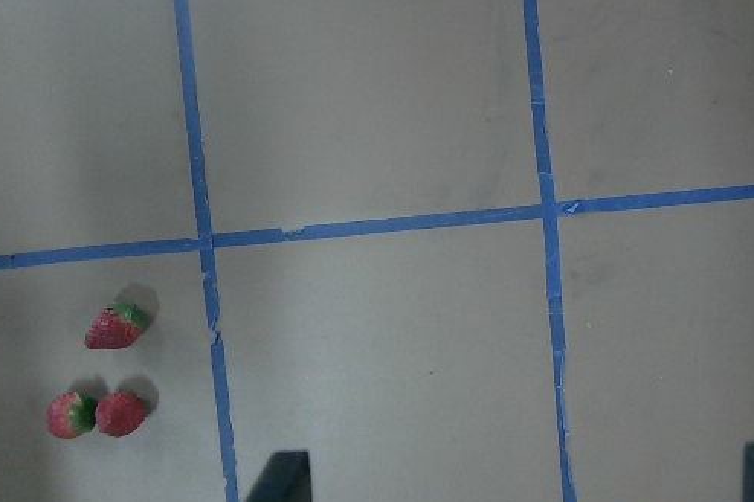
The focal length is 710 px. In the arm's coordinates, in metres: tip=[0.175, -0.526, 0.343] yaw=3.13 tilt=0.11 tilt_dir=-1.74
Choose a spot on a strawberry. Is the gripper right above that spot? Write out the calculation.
Strawberry: at (72, 411)
Spot straight below the gripper: (483, 292)
Offset right in the picture ≈ -0.282 m
Offset up in the picture ≈ -0.073 m
Picture right, in the arm's axes = (cos(yaw), sin(yaw)) = (cos(3.13), sin(3.13)) = (-1.000, 0.012)
Picture up, in the arm's axes = (-sin(yaw), cos(yaw)) = (-0.012, -1.000)
Move = offset right · picture right + offset up · picture up = -0.282 · (-1.000, 0.012) + (-0.073) · (-0.012, -1.000) = (0.283, 0.070) m
Target = tip + move = (0.175, -0.526) + (0.283, 0.070) = (0.458, -0.456) m
Length of the move = √(0.283² + 0.070²) = 0.292 m
Lined up (within 0.02 m)? 0.292 ≥ 0.02, so no
